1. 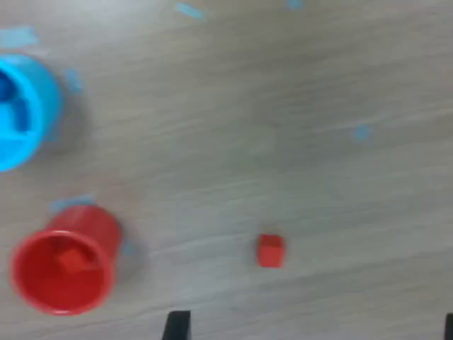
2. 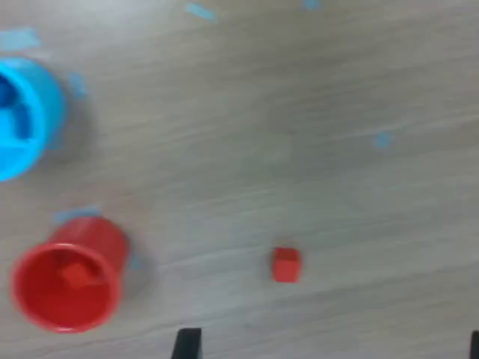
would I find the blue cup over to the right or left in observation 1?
left
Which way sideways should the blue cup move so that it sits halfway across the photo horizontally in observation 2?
right
